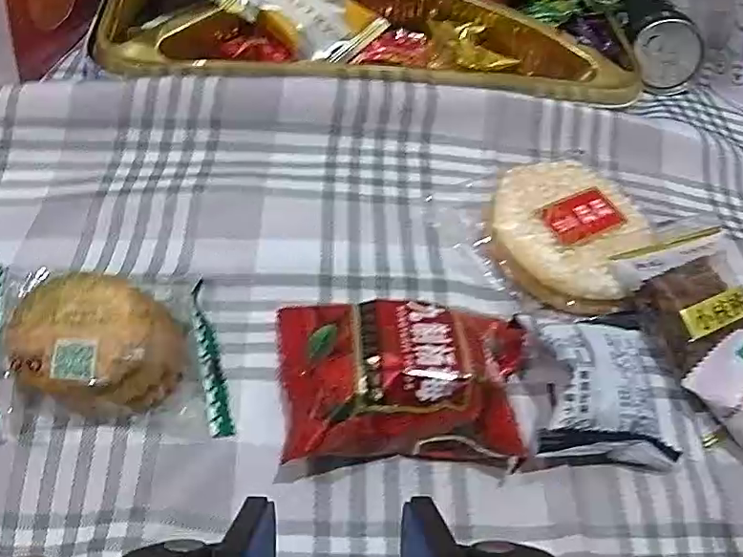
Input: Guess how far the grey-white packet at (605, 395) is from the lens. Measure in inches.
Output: about 8.6 inches
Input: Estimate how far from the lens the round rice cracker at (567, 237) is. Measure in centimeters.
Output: about 27.0 centimeters
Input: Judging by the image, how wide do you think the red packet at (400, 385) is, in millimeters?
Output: about 51 millimeters
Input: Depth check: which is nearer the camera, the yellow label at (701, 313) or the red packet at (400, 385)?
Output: the red packet
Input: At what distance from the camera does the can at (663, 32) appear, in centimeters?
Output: about 37.3 centimeters
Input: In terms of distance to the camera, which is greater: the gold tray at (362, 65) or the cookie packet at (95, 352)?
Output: the gold tray
